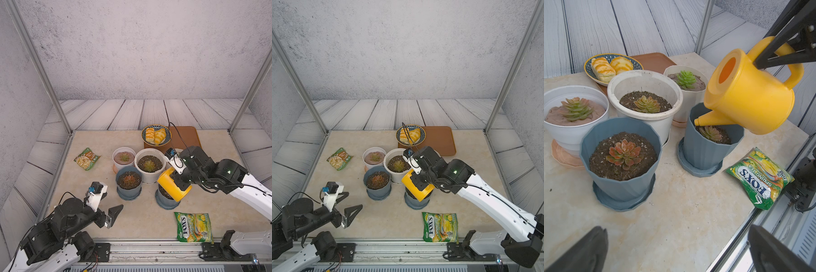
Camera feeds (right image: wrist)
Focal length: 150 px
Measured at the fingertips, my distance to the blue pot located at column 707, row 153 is 252 millimeters.
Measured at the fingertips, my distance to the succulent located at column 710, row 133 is 303 millimeters.
